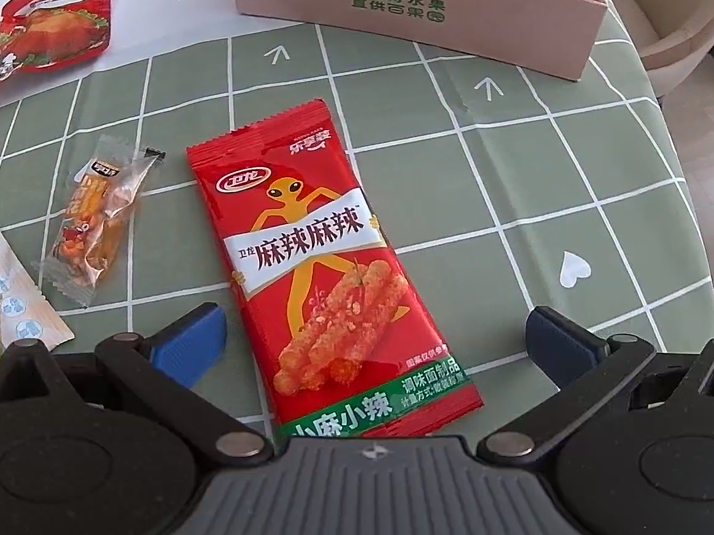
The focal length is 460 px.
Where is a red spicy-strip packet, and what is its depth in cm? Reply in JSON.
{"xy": [353, 357], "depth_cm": 13.8}
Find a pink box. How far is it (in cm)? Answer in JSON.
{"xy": [530, 5], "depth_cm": 19.2}
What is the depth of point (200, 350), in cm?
11.0
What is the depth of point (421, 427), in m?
0.129
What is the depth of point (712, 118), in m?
1.270
